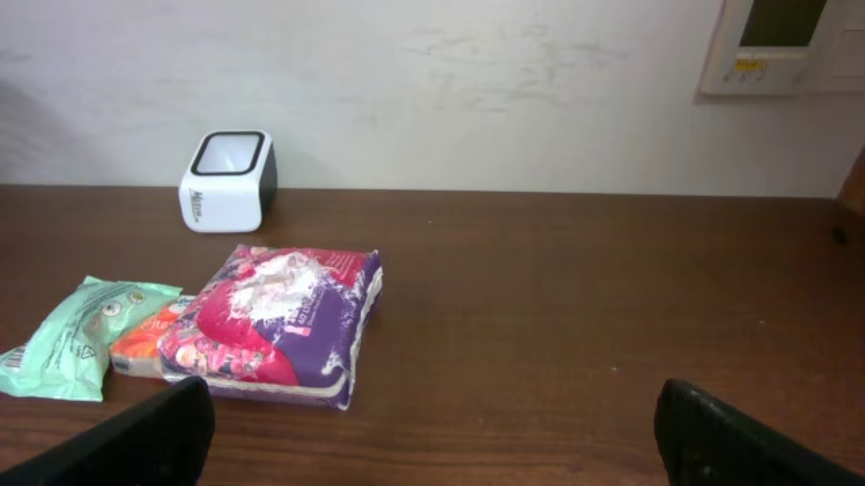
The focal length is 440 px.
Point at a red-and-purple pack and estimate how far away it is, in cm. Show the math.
Location: (262, 336)
Edge pixels: (185, 311), (362, 330)
Span in the image = sqrt((362 - 185)^2 + (330 - 311)^2) = 178 px
Real span ≈ 12.1 cm
Depth = focal length * real span / span in the image = 440 * 12.1 / 178 = 29.9 cm
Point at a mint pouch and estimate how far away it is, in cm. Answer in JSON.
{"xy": [52, 369], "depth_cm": 27.9}
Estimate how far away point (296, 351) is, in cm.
27.1
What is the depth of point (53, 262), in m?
0.457
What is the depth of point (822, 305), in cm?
40.1
